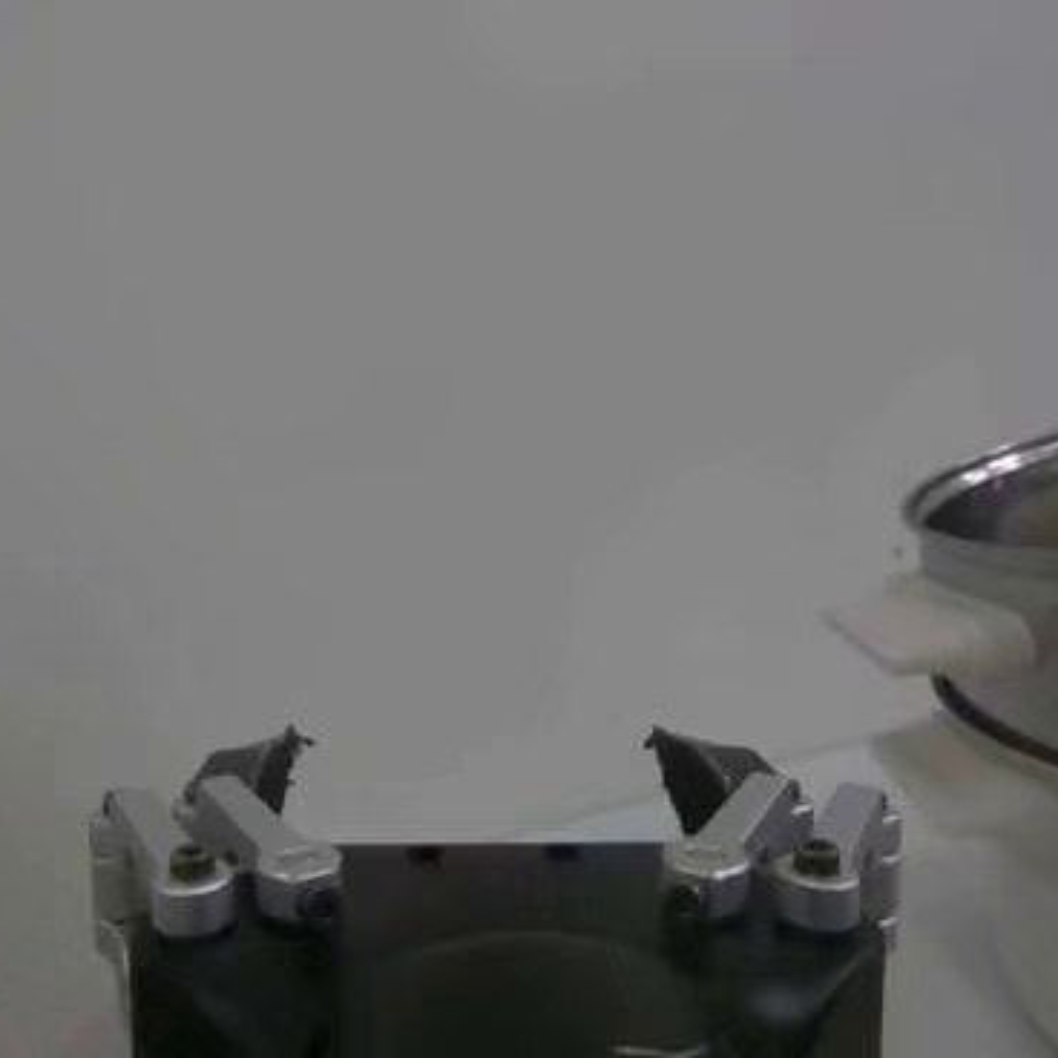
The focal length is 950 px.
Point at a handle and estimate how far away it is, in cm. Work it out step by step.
Position in the image: (924, 631)
Edge pixels: (829, 620), (1027, 628)
Apparent size = sqrt((1027 - 829)^2 + (628 - 620)^2) = 198 px
Real size: about 7.2 cm
Distance from the camera = focal length * real size / apparent size = 950 * 7.2 / 198 = 34.5 cm
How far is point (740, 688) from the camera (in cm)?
68.4
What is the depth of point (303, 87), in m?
0.594
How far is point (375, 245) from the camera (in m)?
0.614
